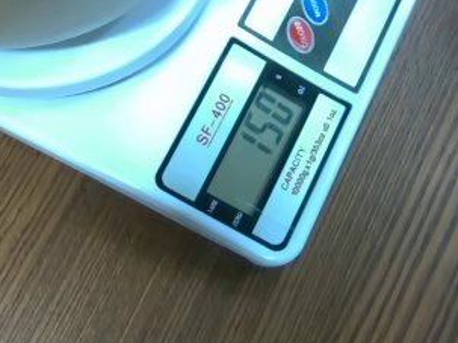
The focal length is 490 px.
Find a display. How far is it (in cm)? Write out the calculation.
Position in the image: (272, 117)
Edges: (235, 137), (279, 159)
Span in pixels = √((279 − 235)² + (159 − 137)²) = 49 px
Actual span ≈ 1.9 cm
Depth = focal length × actual span ÷ span in pixels = 490 × 1.9 ÷ 49 = 19.0 cm
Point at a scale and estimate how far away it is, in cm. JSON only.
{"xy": [198, 105], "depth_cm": 18.7}
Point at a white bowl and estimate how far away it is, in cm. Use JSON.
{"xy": [30, 2], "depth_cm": 12.1}
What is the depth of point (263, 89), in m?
0.19
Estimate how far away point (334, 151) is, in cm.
19.2
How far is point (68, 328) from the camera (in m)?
0.19
